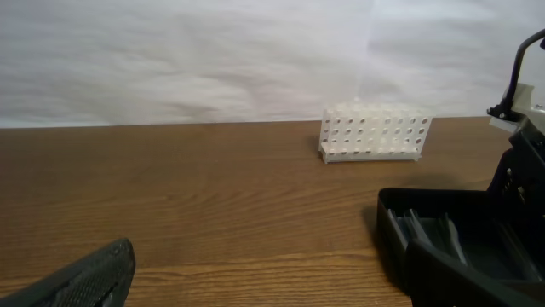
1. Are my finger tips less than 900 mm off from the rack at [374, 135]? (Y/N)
Y
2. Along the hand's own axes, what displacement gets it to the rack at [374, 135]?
163 mm to the right / 111 mm down / 384 mm forward
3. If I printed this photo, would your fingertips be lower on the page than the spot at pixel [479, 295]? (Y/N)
N
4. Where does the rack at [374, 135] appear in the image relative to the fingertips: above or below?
above
